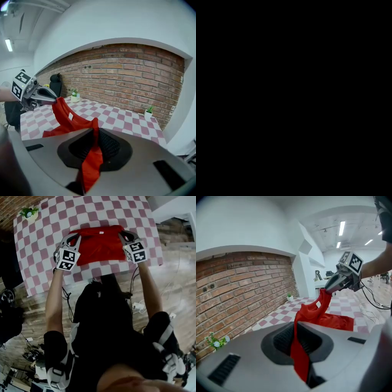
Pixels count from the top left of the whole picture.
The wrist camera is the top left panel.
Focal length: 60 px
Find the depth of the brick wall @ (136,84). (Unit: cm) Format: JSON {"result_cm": 49}
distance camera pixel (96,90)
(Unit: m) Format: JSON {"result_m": 0.72}
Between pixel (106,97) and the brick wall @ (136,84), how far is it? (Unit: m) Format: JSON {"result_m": 0.35}
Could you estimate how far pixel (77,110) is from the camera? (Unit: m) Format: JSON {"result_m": 0.53}
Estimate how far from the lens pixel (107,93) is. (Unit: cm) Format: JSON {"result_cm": 66}
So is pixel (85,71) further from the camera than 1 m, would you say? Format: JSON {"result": false}
